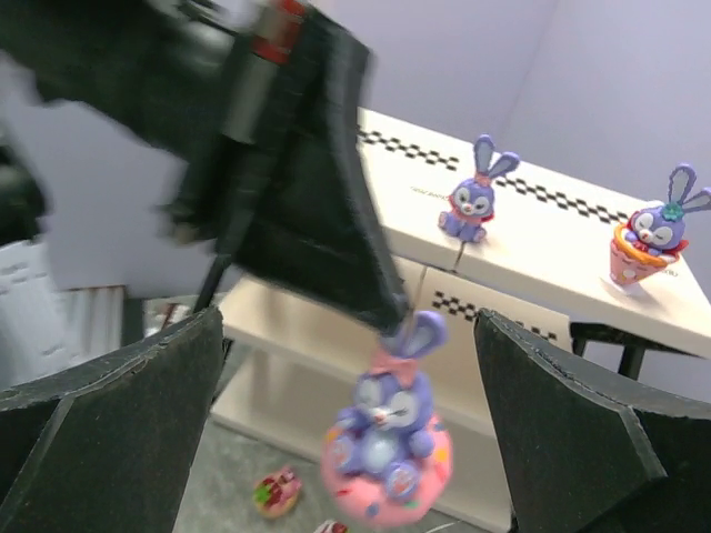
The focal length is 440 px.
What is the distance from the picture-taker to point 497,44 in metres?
0.769

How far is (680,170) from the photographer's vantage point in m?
0.319

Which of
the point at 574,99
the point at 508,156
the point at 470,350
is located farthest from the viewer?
the point at 574,99

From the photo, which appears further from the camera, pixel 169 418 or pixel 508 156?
pixel 508 156

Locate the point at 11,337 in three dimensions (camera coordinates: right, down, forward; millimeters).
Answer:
(-340, 70, 417)

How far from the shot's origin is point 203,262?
0.827 meters

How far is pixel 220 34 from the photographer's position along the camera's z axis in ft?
0.546

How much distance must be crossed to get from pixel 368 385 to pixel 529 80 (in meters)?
0.801

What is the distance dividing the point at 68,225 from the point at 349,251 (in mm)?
721

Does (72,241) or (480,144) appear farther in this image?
(72,241)

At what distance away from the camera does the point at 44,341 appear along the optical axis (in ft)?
1.444

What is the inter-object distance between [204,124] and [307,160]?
0.128ft

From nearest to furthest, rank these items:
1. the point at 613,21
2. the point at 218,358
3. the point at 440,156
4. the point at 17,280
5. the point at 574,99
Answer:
the point at 218,358, the point at 17,280, the point at 440,156, the point at 613,21, the point at 574,99

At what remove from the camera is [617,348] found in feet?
2.355

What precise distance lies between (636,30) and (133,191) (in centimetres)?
80.6

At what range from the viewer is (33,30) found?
163 millimetres

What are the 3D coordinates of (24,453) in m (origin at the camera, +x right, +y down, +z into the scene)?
(-0.050, 0.028, 0.064)

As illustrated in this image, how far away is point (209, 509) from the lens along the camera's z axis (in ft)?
1.859

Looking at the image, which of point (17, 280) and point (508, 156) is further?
point (17, 280)

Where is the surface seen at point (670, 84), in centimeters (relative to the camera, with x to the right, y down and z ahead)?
(42.1, -24.7, 59.3)

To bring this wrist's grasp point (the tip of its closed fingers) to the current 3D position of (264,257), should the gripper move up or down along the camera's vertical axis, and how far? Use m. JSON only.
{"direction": "up", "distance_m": 0.022}

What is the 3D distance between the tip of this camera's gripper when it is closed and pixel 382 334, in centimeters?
4.5

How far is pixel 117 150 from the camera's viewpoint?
667 millimetres

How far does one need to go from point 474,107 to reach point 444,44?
13.9cm

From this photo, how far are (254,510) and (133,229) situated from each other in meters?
0.494

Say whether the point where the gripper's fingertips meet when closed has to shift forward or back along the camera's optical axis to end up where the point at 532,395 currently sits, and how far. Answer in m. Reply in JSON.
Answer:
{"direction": "back", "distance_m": 0.050}

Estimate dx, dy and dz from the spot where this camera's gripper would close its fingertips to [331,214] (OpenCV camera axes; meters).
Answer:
(-0.008, -0.039, 0.028)
